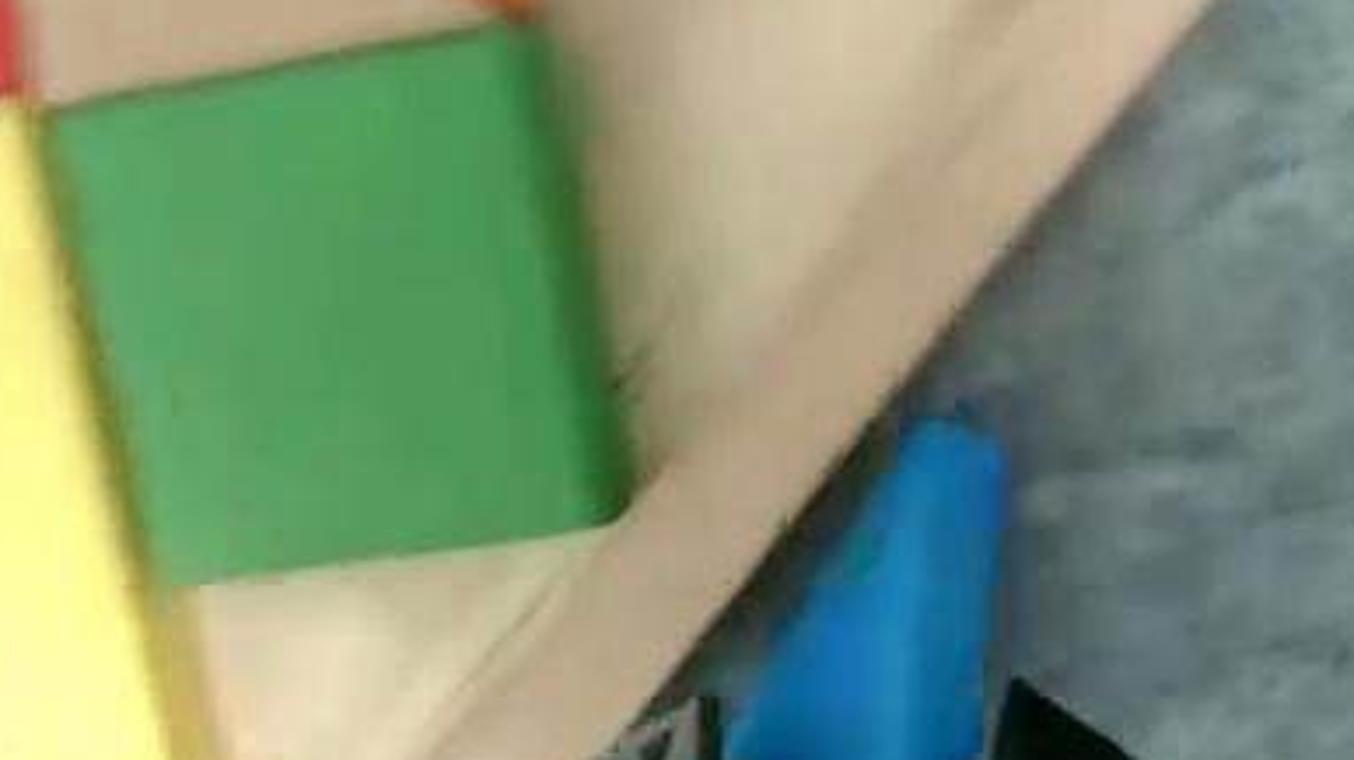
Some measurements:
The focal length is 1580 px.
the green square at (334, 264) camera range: 116 millimeters
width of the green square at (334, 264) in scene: 38 millimeters
